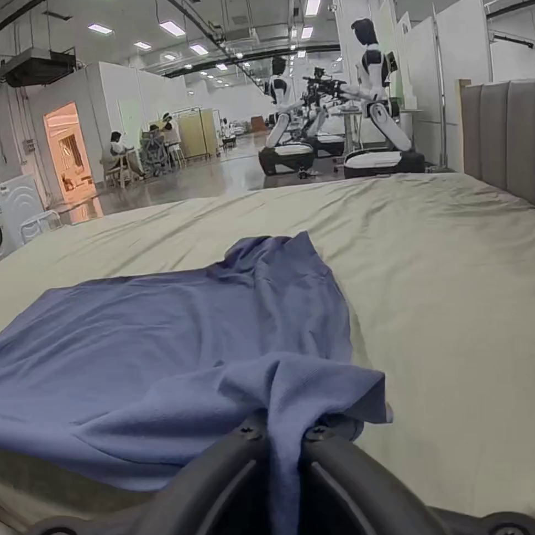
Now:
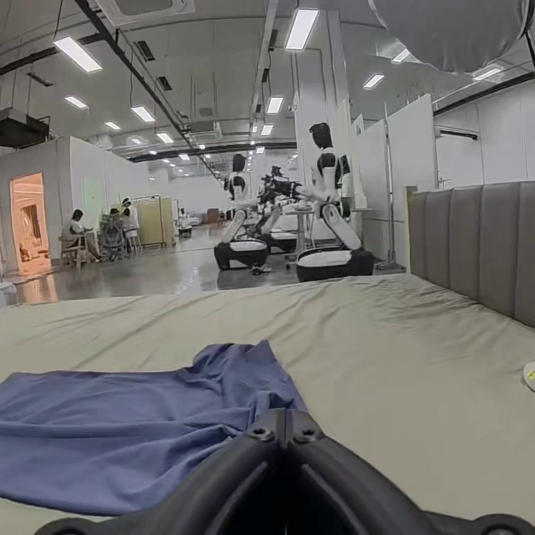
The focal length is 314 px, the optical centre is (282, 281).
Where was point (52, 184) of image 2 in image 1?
[87, 111]
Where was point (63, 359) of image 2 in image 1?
[98, 269]
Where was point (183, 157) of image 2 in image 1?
[221, 67]
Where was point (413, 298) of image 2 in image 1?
[467, 197]
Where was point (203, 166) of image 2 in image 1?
[243, 74]
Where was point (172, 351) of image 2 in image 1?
[207, 249]
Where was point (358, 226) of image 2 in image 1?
[408, 127]
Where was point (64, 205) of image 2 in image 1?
[102, 129]
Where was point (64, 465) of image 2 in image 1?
[87, 373]
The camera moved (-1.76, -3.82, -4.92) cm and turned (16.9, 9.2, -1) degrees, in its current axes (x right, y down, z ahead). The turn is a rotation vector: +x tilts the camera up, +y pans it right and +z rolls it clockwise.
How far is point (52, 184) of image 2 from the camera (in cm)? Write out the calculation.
In image 1: (87, 111)
Lens distortion: too large to triangulate
Depth ≈ 607.3 cm
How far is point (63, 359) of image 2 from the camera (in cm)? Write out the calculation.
In image 1: (98, 269)
Lens distortion: too large to triangulate
Depth ≈ 62.2 cm
